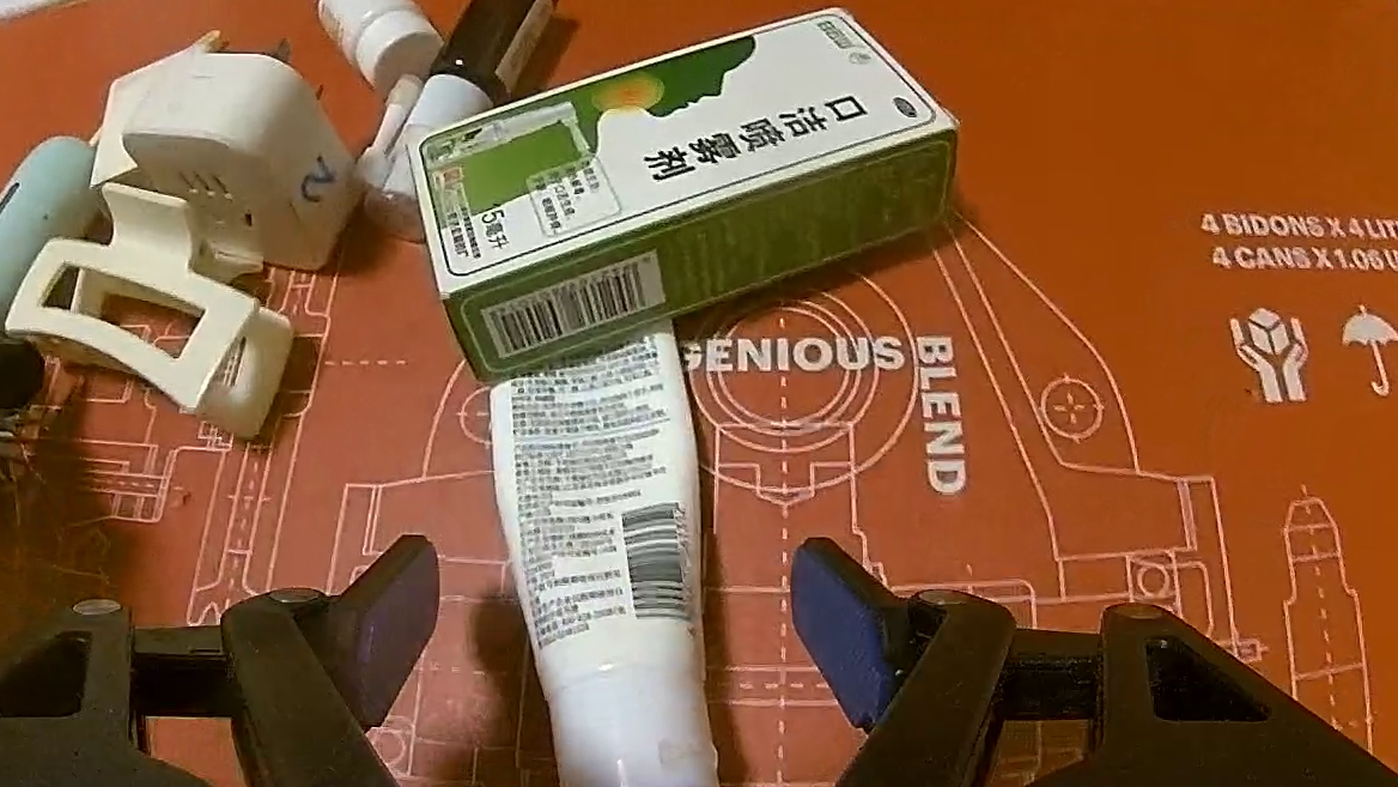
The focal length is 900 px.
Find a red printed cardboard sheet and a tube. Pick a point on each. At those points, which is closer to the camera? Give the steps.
Red printed cardboard sheet: pixel (1158, 86), depth: about 22.3 cm
Tube: pixel (605, 543), depth: about 16.5 cm
Compare the depths: 16.5 < 22.3
Answer: tube
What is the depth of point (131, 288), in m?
0.212
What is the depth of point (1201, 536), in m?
0.163
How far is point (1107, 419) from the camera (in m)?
0.180
